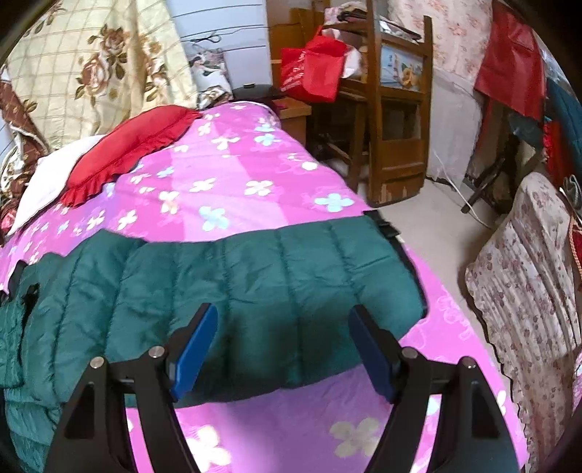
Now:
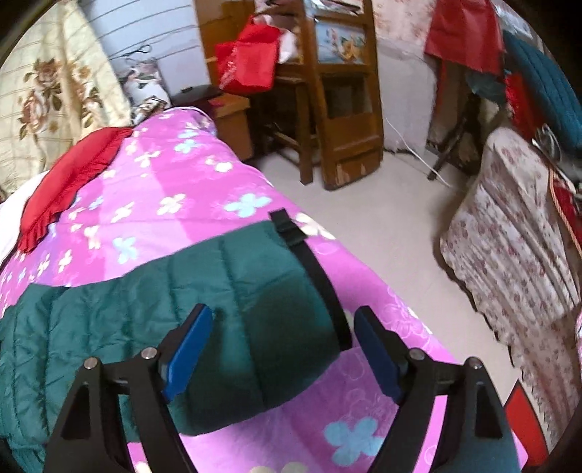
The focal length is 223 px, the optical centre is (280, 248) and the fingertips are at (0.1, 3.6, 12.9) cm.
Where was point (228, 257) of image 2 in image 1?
[337, 238]
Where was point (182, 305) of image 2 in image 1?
[295, 271]
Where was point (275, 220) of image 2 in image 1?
[372, 217]
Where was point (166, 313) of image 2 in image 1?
[276, 276]
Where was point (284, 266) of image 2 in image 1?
[383, 251]
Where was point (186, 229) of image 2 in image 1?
[283, 210]
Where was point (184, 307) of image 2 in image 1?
[297, 273]
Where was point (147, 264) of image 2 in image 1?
[250, 233]
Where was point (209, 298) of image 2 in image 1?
[322, 267]
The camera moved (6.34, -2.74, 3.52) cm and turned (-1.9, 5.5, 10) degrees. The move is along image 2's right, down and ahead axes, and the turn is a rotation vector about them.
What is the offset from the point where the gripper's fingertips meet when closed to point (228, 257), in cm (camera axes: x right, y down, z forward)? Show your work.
Match in image 1: (337, 238)
Lens distortion: small
With the camera's turn undone = (337, 238) rotated by (1.9, -5.5, -10) degrees = (312, 223)
Disparity in x = 312 - 228 = 84 px
Pixels from centre = 312 - 280 = 32 px
Depth = (focal length * move right - pixels from centre * move ahead) / disparity = (223 * 6.34 - 32 * 3.52) / 84 = (1413.82 - 112.64) / 84 = 1301.18 / 84 = 15.5 cm
Right of the camera = (x - centre x) * depth / focal length = (228 - 280) * 15.5 / 223 = -3.6 cm
Down from the camera = (y - centre y) * depth / focal length = (257 - 248) * 15.5 / 223 = 0.6 cm
Offset = (right, down, depth) - fingertips = (-3.6, 0.6, 15.5) - (0.1, 3.6, 12.9) = (-3.7, -3.0, 2.6) cm
Is that point where the fingertips would close? no
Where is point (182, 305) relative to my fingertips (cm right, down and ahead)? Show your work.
Match in image 1: (295, 271)
Lens distortion: too large to triangulate
Depth: about 13.8 cm
Right of the camera: about -6.7 cm
Down from the camera: about 3.9 cm
Offset = (right, down, depth) - fingertips = (-6.7, 3.9, 13.8) - (0.1, 3.6, 12.9) = (-6.8, 0.3, 0.9) cm
Is that point where the fingertips would close? no
